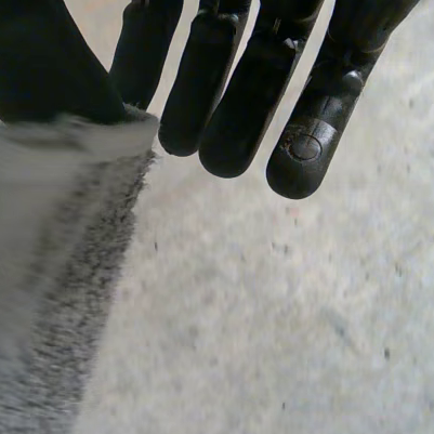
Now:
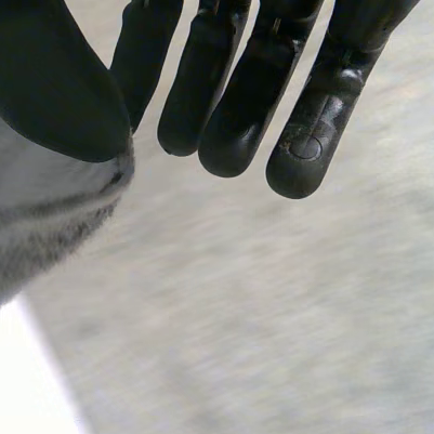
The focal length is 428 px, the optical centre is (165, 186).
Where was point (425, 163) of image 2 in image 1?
[357, 273]
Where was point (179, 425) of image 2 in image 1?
out of view
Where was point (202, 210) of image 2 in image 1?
[135, 333]
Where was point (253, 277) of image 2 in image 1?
[191, 407]
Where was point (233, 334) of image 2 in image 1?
out of view
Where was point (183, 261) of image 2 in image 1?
[115, 392]
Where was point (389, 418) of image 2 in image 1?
out of view
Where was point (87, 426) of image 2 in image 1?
out of view
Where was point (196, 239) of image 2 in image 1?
[129, 366]
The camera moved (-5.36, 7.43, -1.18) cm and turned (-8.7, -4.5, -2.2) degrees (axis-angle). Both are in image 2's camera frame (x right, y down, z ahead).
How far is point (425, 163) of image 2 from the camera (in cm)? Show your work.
Same point in image 1: (357, 273)
Lens distortion: small
Corrected for the turn = (357, 273) rotated by (8.7, 4.5, 2.2) degrees = (392, 217)
Shift in y = 217 - 163 = 54 px
Pixels from centre = 217 - 186 = 31 px
Depth = (focal length · move down - pixels from centre · move ahead) / shift = (428 · 7.43 - 31 · (-1.18)) / 54 = (3180.04 - (-36.58)) / 54 = 3216.62 / 54 = 59.6 cm
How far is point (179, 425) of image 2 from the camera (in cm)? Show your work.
Same point in image 1: out of view, so can't triangulate
Depth by eye ≈ 56.3 cm
